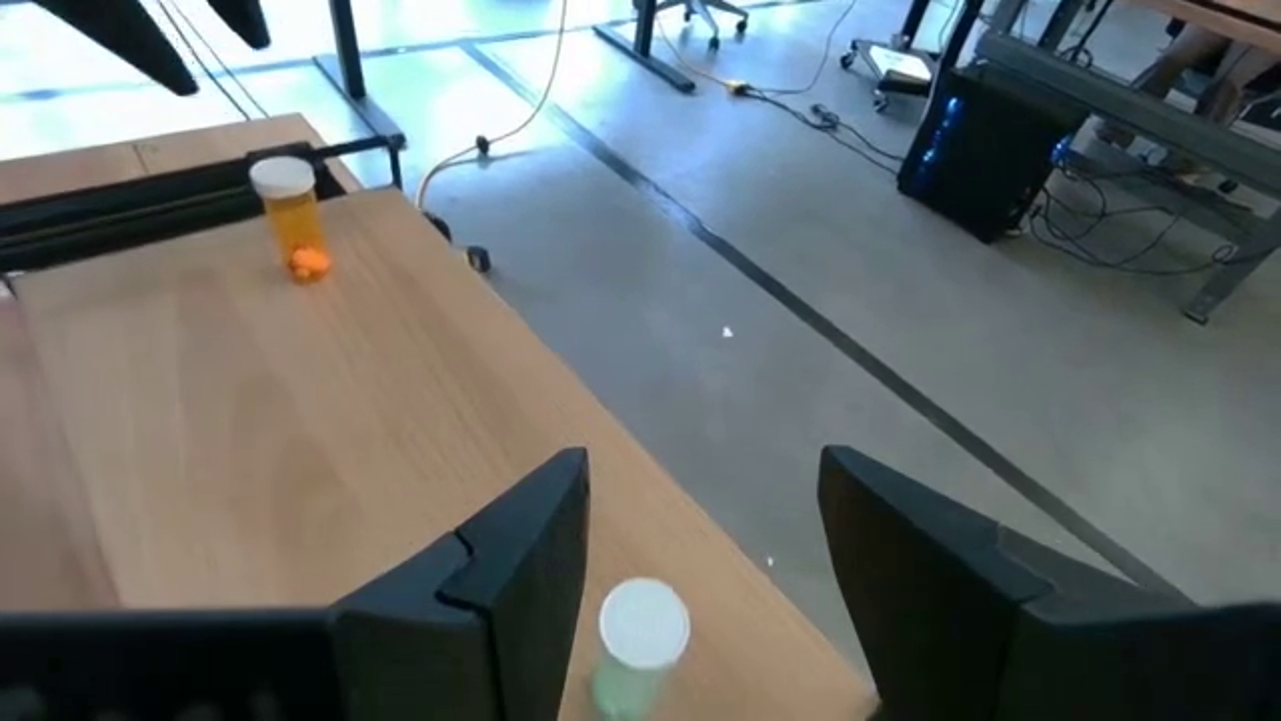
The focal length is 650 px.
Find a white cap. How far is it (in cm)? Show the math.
Location: (643, 609)
Edges: (599, 624), (689, 624)
Size in the image = 689 − 599 = 90 px
Real size ≈ 2.6 cm
Depth = focal length × real size ÷ size in the image = 650 × 2.6 ÷ 90 = 18.8 cm
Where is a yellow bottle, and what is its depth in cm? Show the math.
Location: (283, 177)
Edges: (274, 157), (321, 276)
Size in the image = √((321 − 274)² + (276 − 157)²) = 128 px
Real size ≈ 6.4 cm
Depth = focal length × real size ÷ size in the image = 650 × 6.4 ÷ 128 = 32.5 cm
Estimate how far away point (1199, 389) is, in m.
2.03
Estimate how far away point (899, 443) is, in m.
1.68
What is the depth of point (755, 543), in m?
1.42
